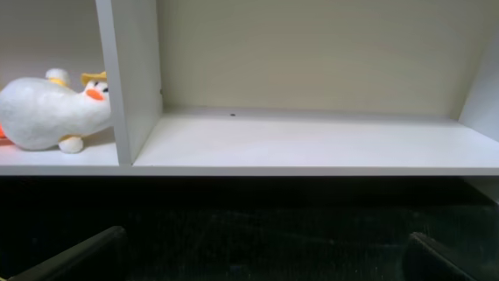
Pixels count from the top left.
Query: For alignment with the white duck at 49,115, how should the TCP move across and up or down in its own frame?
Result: 22.6 cm left; 3.7 cm down
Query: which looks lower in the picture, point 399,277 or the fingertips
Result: point 399,277
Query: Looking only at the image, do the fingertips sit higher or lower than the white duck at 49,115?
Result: lower
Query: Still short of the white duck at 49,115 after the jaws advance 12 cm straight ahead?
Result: yes
